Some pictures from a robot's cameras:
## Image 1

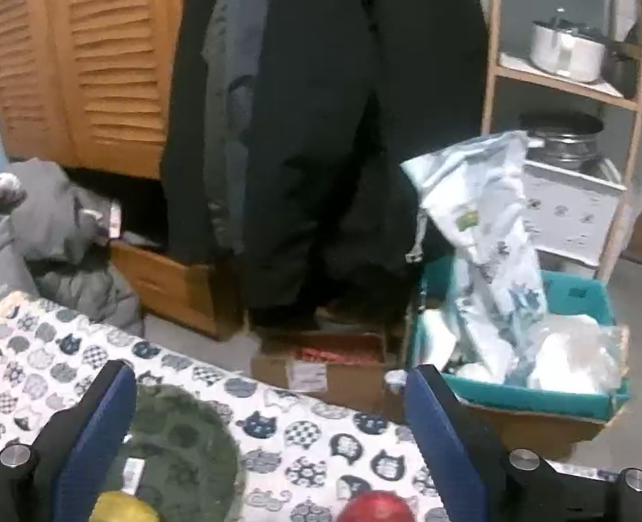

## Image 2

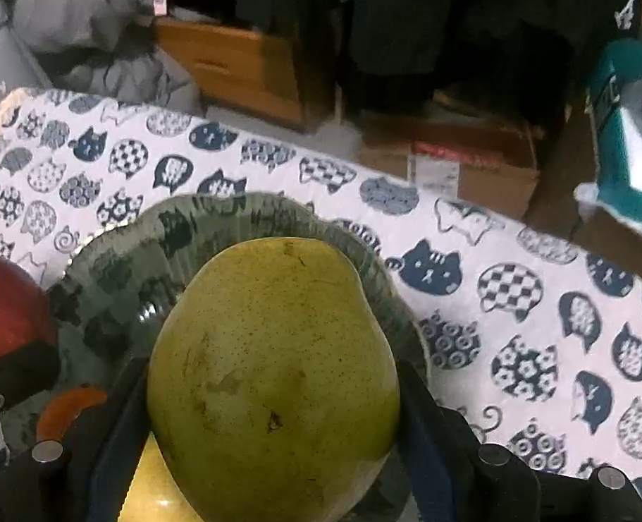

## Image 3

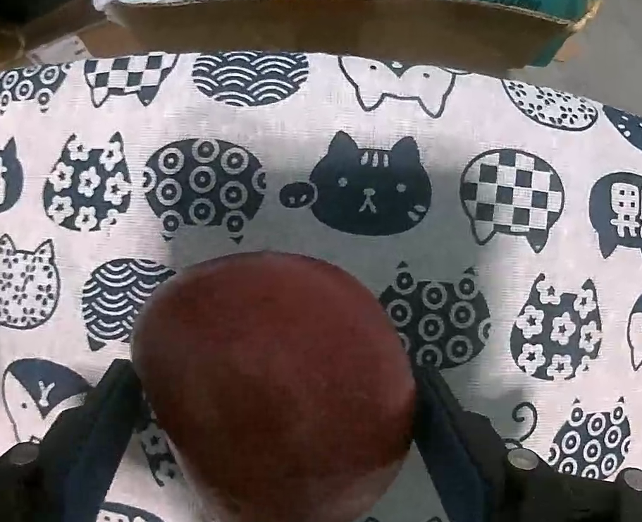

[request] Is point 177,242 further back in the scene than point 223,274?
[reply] yes
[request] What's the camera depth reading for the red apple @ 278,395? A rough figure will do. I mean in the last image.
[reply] around 80 millimetres
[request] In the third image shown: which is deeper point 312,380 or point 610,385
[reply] point 610,385
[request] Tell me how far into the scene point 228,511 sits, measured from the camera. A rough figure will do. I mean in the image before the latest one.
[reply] around 79 millimetres
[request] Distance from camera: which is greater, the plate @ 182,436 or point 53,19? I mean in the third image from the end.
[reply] point 53,19
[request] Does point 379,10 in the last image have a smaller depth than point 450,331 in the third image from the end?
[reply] yes
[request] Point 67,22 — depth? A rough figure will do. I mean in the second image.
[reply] around 535 millimetres
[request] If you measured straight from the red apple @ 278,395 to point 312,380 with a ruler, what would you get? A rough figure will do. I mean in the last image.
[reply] around 7 millimetres
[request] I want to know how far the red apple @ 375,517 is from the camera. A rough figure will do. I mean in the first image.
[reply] around 327 millimetres
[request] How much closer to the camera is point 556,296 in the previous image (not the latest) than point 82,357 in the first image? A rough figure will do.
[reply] 296 millimetres
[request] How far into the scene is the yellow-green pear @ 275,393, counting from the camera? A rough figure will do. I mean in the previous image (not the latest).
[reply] around 77 millimetres
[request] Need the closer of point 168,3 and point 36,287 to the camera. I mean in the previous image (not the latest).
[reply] point 36,287
